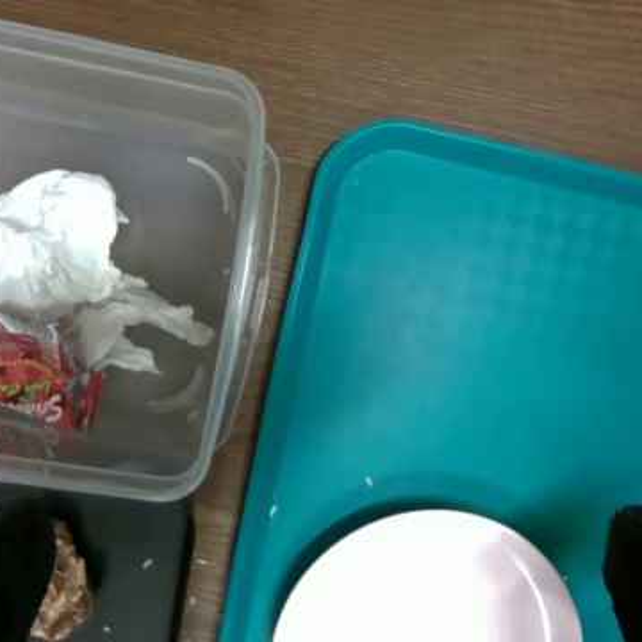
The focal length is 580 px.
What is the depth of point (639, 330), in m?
0.363
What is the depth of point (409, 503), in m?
0.355
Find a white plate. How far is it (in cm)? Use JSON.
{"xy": [430, 576], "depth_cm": 35.3}
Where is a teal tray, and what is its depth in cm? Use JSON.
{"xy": [541, 304], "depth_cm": 35.7}
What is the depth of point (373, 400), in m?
0.352
